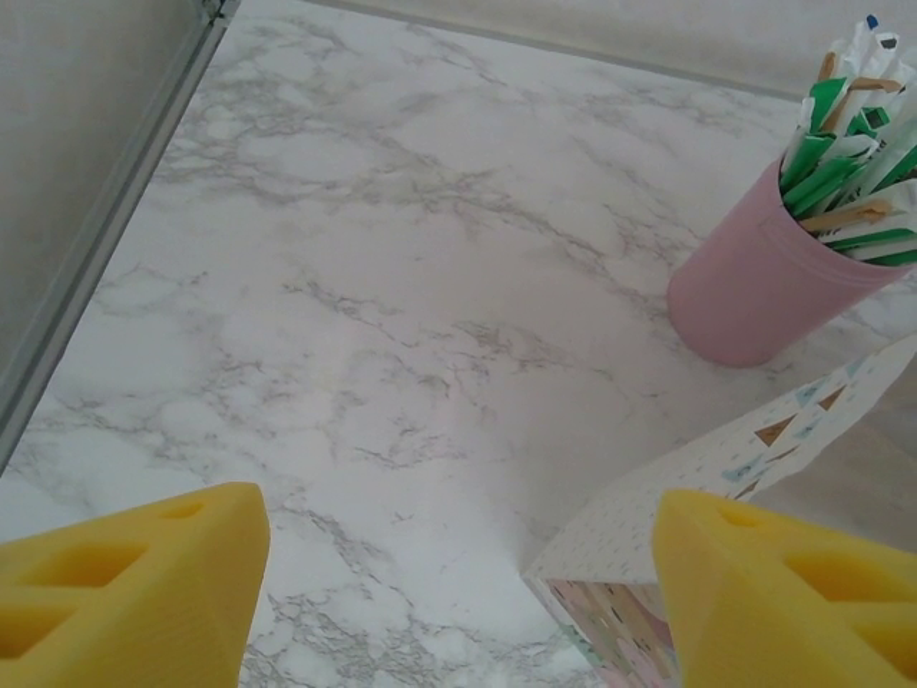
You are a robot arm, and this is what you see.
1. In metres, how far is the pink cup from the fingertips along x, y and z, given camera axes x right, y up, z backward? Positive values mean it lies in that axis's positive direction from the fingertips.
[0.200, 0.069, -0.269]
